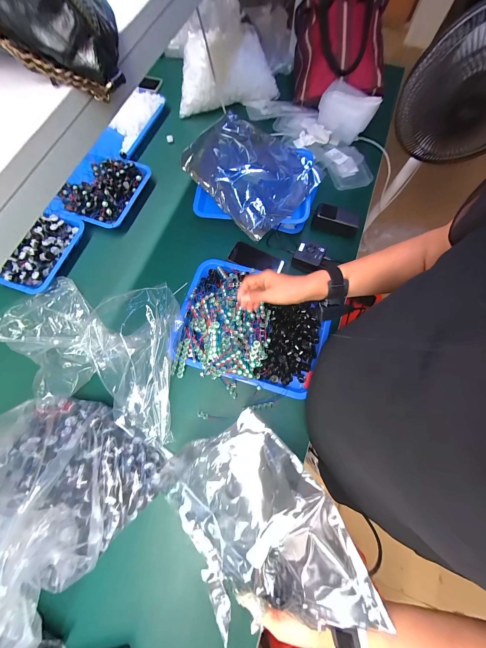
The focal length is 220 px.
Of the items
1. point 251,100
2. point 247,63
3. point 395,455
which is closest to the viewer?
point 395,455

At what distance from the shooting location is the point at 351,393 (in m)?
0.294

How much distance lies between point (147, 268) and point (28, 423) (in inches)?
18.51

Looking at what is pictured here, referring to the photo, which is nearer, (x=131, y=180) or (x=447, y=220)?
(x=131, y=180)

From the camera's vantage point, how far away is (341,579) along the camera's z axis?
297mm

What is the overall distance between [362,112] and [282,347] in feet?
2.503

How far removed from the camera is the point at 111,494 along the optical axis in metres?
0.427

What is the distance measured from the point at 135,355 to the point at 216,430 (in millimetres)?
269

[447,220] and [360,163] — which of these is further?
[447,220]

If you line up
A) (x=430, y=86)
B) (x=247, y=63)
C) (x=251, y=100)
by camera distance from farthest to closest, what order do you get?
(x=251, y=100) > (x=247, y=63) > (x=430, y=86)

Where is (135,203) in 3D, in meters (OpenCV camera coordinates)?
(-0.351, -0.393, 0.724)

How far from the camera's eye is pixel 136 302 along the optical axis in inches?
19.48

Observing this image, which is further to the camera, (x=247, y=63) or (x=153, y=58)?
(x=247, y=63)

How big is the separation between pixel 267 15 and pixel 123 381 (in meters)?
1.184

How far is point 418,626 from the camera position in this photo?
0.256 metres

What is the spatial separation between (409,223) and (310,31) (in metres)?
1.109

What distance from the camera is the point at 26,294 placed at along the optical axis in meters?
0.612

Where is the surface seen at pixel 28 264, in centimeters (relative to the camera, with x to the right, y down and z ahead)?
(-58.4, -16.2, 60.5)

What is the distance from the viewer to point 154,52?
0.364m

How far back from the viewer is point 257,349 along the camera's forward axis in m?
0.502

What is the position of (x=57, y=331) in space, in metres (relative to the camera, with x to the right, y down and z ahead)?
(-0.498, 0.019, 0.598)

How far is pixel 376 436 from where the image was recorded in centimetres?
25.2

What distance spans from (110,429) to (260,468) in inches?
12.90
